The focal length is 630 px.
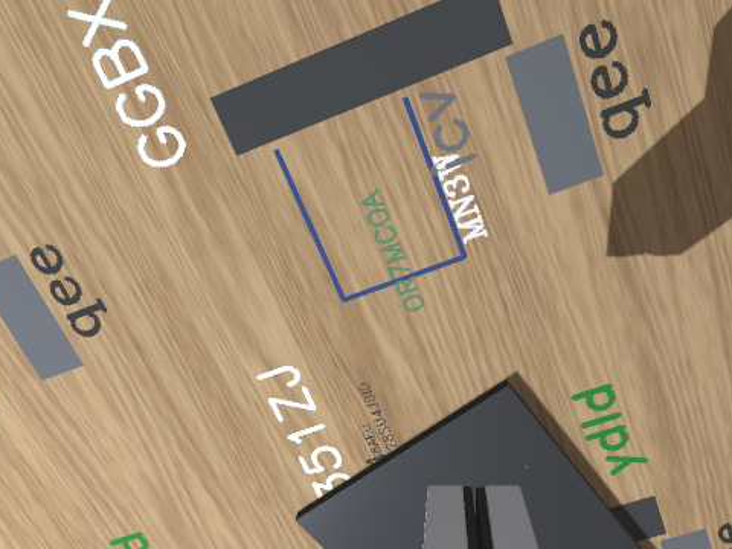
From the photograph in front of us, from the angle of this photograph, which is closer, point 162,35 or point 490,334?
point 162,35

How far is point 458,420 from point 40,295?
0.14m

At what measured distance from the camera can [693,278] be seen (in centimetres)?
19.1

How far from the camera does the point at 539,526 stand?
0.22m

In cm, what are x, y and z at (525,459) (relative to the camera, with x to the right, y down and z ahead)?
(5.4, 6.3, 21.2)

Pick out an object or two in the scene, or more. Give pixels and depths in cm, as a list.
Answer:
- tile [473,458]: 21.3 cm

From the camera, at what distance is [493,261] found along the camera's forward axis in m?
0.19

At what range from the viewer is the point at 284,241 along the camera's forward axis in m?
0.20

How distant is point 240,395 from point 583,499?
12.3 cm

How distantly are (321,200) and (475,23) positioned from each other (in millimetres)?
67

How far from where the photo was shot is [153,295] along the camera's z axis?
0.21 m

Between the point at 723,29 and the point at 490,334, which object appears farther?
the point at 490,334

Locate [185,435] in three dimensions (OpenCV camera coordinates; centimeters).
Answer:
(-6.3, 5.6, 22.4)

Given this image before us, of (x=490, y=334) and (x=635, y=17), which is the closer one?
(x=635, y=17)

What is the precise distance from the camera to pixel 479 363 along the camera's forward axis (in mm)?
206

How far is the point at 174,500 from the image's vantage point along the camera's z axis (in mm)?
234

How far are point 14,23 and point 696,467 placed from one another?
25.4 cm

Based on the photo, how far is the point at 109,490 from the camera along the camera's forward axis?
23.5 cm
